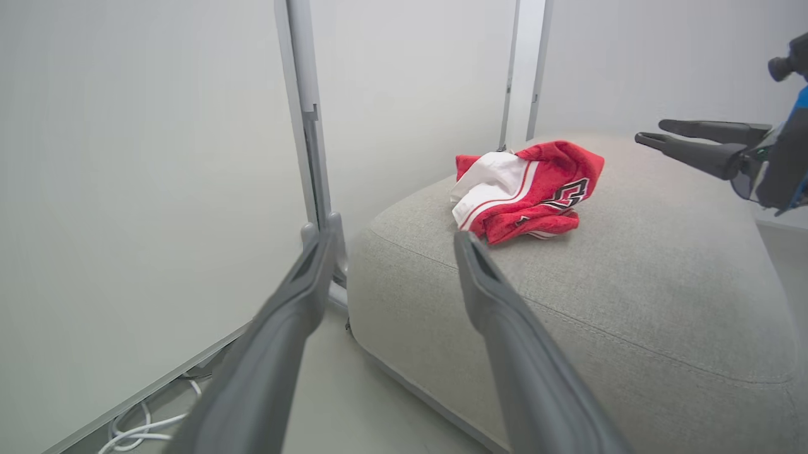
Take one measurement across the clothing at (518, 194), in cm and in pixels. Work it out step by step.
Physical size ~ 17.3 cm
Edges: (456, 203), (595, 183)
Apparent size = sqrt((595 - 456)**2 + (203 - 183)**2) = 140 px
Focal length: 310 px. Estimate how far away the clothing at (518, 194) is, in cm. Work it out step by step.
Distance = focal length * physical size / apparent size = 310 * 17.3 / 140 = 38.3 cm
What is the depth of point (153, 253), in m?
0.491
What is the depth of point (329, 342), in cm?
71.8
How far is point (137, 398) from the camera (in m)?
0.520
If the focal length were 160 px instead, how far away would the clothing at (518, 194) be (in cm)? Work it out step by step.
Distance = focal length * physical size / apparent size = 160 * 17.3 / 140 = 19.8 cm
